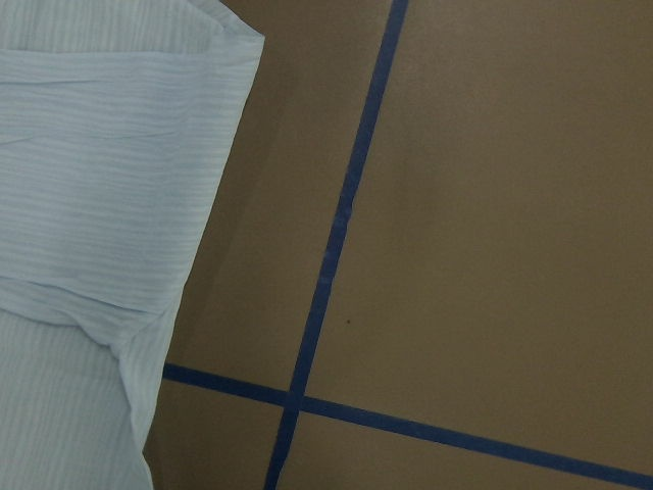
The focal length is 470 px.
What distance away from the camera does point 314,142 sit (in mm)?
299

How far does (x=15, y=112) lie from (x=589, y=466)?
0.426 m

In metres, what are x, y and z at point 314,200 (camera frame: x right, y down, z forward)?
(-0.008, -0.027, 0.299)

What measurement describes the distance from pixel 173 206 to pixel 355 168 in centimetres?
11.4

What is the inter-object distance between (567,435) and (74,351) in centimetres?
31.6

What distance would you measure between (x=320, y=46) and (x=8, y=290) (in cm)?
24.4

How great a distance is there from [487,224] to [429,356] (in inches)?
3.67

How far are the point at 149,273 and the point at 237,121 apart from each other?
10.5 centimetres

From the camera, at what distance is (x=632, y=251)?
310mm

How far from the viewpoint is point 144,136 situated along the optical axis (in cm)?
29.1

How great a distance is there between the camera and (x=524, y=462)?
0.304 metres

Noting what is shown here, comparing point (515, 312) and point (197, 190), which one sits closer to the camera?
point (197, 190)

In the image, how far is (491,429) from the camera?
30.3 cm

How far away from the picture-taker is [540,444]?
30.5 cm

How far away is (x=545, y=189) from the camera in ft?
1.006

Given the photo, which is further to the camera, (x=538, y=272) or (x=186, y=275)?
(x=538, y=272)

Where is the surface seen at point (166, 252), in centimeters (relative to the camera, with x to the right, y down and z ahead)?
(-9.6, 0.6, 28.2)

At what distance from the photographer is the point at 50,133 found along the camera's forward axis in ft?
0.945

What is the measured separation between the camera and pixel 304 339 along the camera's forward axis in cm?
29.7

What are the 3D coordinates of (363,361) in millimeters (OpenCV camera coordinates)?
(23, 75, 299)
